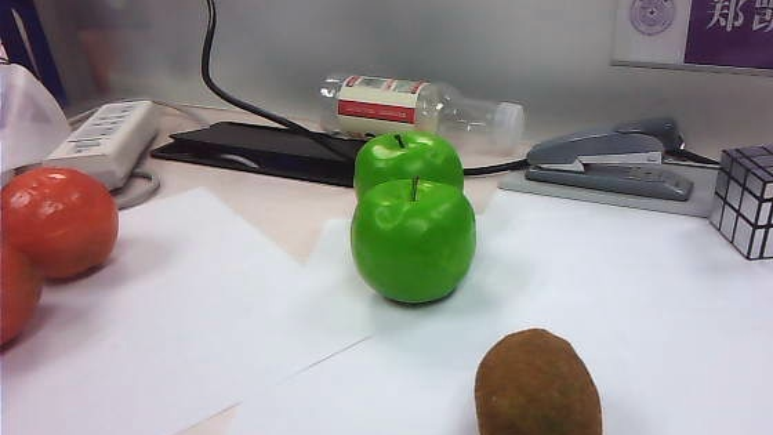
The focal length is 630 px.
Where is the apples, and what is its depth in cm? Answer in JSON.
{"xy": [412, 240], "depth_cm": 36.2}
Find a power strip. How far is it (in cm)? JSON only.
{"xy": [104, 140], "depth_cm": 58.2}
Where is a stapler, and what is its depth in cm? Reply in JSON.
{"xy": [608, 160], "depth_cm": 51.5}
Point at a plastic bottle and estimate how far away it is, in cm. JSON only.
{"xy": [416, 104], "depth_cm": 59.5}
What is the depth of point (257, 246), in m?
0.478
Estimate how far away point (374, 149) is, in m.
0.447
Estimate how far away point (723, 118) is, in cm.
54.0
